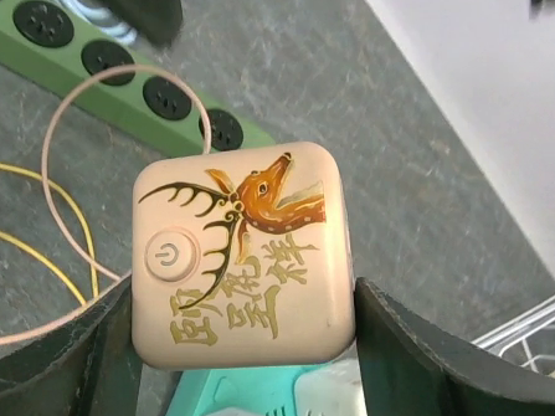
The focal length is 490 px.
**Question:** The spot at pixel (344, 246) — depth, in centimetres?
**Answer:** About 12.0 centimetres.

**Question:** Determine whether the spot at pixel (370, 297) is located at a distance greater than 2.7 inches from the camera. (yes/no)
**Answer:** Yes.

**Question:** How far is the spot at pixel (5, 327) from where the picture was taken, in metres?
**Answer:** About 0.259 metres.

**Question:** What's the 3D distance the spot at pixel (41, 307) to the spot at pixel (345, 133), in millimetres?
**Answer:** About 329 millimetres.

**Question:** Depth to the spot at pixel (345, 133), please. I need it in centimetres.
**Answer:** About 49.4 centimetres.

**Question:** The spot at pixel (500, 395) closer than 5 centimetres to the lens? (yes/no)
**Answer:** No.

